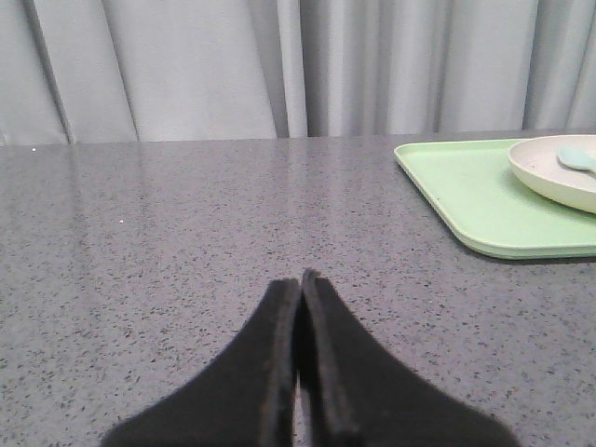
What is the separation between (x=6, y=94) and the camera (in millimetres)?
606

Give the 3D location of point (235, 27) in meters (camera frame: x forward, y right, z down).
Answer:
(0.578, -0.080, -0.221)

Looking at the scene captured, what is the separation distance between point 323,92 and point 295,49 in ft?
0.239

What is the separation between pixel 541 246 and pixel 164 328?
0.240 metres

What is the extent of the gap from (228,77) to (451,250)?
0.397 m

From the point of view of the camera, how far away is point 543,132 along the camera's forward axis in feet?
2.077

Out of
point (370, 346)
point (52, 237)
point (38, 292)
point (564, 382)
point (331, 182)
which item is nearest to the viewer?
point (370, 346)

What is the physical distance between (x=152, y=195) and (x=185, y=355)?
0.813ft

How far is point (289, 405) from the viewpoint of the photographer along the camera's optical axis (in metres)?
0.078

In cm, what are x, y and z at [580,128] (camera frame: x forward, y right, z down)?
(65.3, 39.9, -10.6)

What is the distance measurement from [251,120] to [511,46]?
357 millimetres

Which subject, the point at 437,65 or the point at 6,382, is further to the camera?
the point at 437,65

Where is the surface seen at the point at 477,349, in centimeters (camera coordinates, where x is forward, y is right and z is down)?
(23.0, 8.9, 7.3)

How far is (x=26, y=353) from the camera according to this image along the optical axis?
0.238 metres

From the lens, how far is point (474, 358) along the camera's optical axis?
223 millimetres

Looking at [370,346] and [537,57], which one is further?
[537,57]

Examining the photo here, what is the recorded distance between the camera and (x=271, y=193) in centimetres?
44.4

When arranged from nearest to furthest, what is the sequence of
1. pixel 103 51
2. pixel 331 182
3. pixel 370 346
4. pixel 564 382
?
pixel 370 346 < pixel 564 382 < pixel 331 182 < pixel 103 51

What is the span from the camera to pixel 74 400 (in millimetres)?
207

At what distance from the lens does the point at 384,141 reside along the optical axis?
0.614 metres

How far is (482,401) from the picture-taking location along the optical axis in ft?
0.653

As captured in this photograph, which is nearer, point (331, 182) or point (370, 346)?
point (370, 346)

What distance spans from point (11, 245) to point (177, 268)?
146 millimetres
